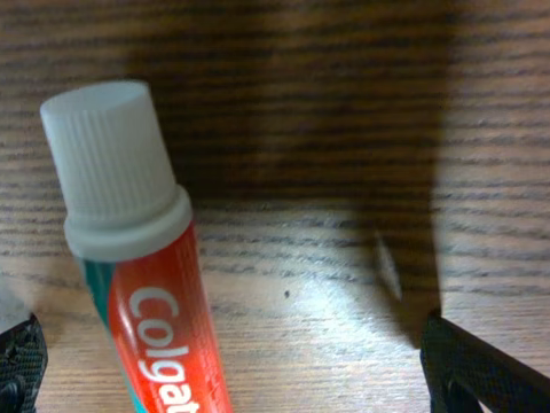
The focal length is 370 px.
the toothpaste tube L/R	left
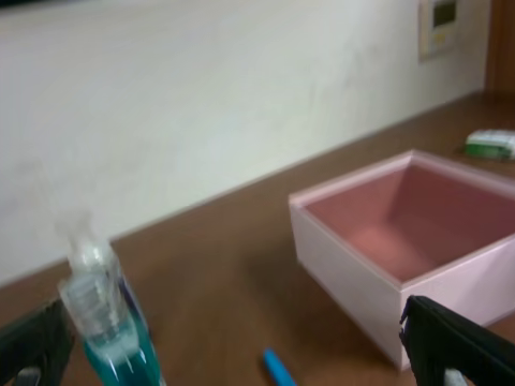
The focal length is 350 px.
the bottle seen at <118, 347> L/R	left
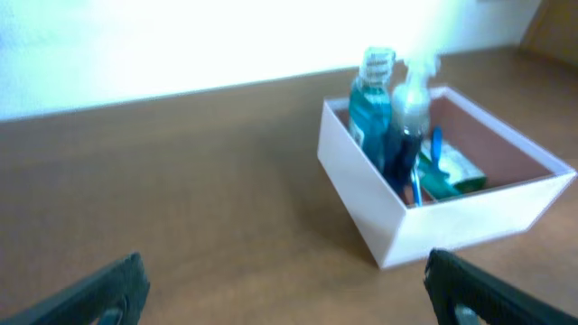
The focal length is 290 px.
the green mouthwash bottle seen at <370, 103> L/R	right
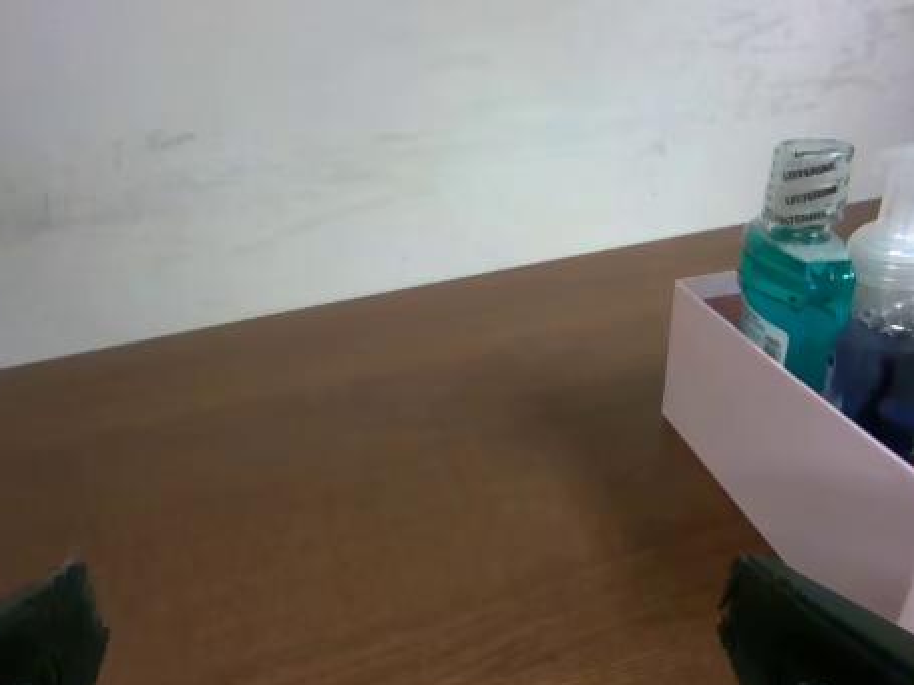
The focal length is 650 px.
the green mouthwash bottle L/R	right
